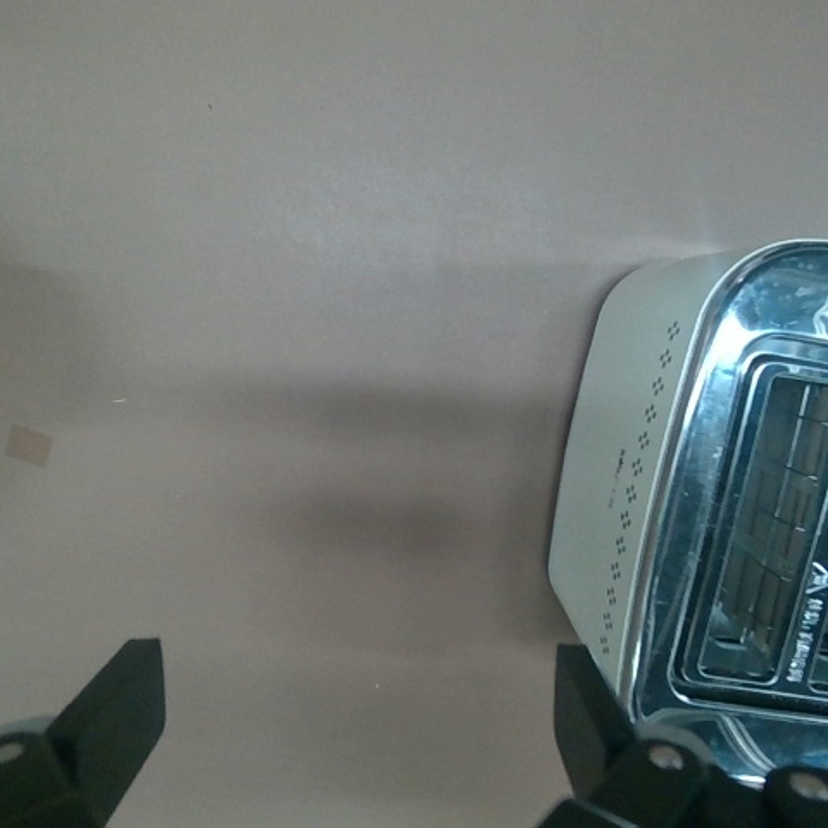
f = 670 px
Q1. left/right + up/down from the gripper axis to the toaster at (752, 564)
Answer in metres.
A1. Right: 0.178 metres; down: 0.030 metres

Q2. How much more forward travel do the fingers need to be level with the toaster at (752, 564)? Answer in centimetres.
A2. About 15.2 centimetres

